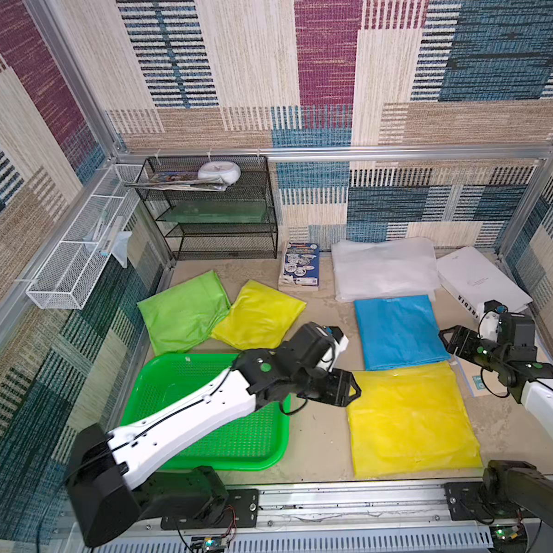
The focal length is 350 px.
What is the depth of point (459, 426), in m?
0.862
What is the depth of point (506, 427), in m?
0.856
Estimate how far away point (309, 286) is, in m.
1.105
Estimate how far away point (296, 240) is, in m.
1.217
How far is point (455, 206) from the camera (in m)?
1.132
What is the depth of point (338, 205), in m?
1.123
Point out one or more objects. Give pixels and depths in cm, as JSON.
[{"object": "black wire shelf rack", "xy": [216, 208], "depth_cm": 108.4}, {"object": "blue treehouse book", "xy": [301, 261], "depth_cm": 117.1}, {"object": "magazine on rack", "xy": [178, 179], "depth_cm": 94.4}, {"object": "white bowl on rack", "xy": [230, 172], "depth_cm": 89.7}]
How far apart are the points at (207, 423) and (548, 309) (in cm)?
100.3
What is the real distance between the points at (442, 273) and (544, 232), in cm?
31.5
